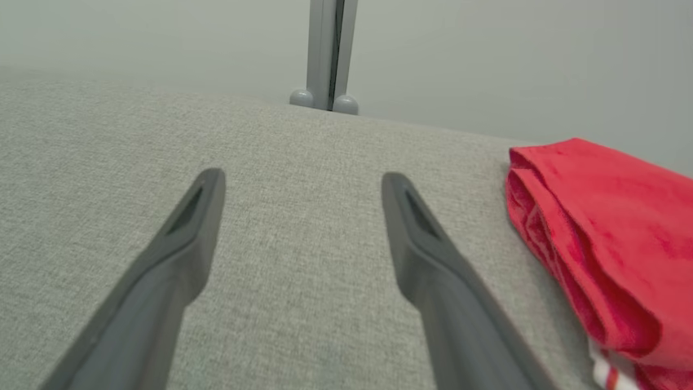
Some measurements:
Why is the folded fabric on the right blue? It isn't blue; the folded fabric on the right is red.
Does the camera see the table located at (x=33, y=197) from a shorter distance than point (x=638, y=183)? Yes
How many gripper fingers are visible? Two fingers
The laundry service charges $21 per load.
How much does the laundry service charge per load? $21
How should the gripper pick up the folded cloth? Pinch a folded edge gently between the fingers and lift it slowly.
